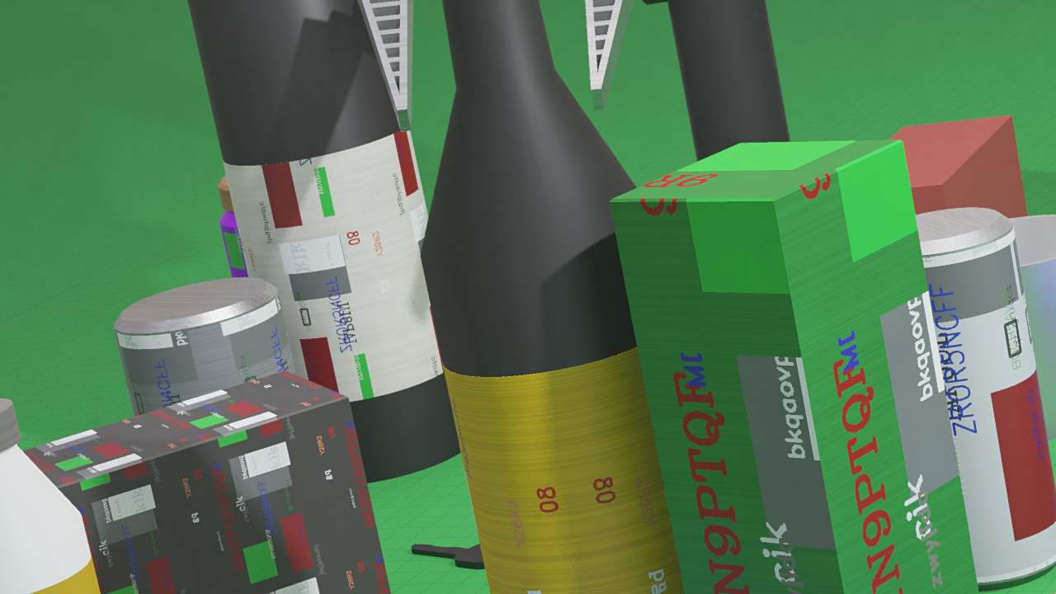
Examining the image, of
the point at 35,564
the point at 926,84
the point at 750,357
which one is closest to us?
the point at 750,357

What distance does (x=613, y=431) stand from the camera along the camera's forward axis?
3.107 feet

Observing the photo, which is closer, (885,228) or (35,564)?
(885,228)

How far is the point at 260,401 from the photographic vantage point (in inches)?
46.38

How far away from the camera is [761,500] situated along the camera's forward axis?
903 millimetres

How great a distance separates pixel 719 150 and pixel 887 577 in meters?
0.752

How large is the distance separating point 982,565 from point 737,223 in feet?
0.902

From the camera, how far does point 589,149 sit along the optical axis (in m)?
0.947

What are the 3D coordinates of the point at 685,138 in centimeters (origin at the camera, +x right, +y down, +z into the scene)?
(10.7, -10.8, 205.2)

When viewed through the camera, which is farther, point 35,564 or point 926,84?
point 926,84

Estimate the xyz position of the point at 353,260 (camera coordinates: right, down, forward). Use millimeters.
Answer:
(-79, -17, 1373)

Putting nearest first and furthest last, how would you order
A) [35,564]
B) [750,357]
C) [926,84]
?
[750,357] < [35,564] < [926,84]

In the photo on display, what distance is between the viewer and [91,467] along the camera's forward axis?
1131 mm

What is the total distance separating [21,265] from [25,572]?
1065mm

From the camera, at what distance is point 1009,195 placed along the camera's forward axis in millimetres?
1500

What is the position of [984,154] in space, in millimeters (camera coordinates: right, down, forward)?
(222, -69, 1465)

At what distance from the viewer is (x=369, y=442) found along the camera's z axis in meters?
1.393

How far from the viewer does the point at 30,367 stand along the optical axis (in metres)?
1.764

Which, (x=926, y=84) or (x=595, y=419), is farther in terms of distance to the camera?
(x=926, y=84)

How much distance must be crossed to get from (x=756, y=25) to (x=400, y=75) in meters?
0.419

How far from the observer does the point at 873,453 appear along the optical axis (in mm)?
901

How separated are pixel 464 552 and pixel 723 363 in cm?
38.3

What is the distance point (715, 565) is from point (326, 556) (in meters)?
0.277
